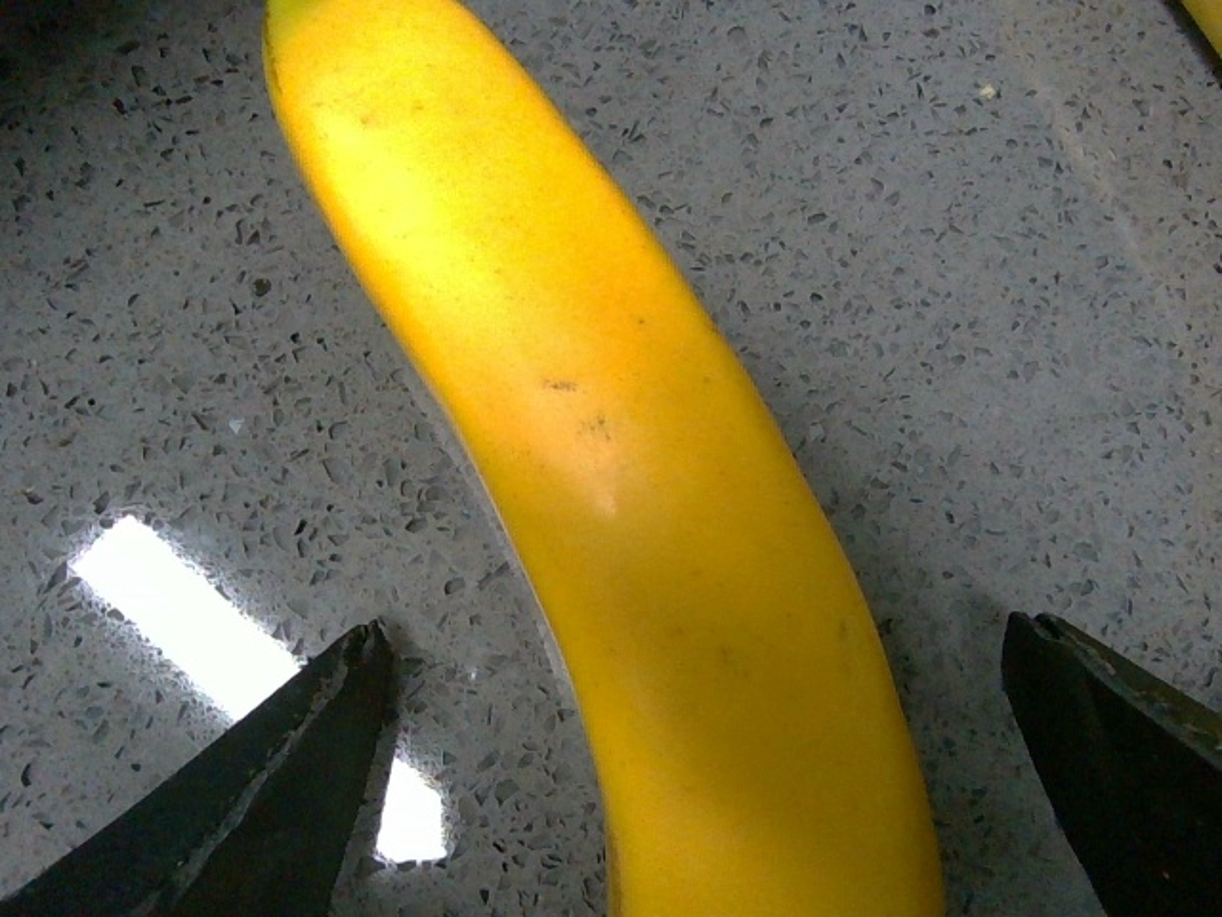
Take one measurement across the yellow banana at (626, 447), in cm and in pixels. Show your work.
Physical size: about 3.3 cm
Edge pixels: (494, 503), (756, 393)
Size in the image = sqrt((756 - 494)^2 + (503 - 393)^2) = 284 px
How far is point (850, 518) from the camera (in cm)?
12.2
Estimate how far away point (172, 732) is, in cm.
10.2
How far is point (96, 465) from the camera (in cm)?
10.8
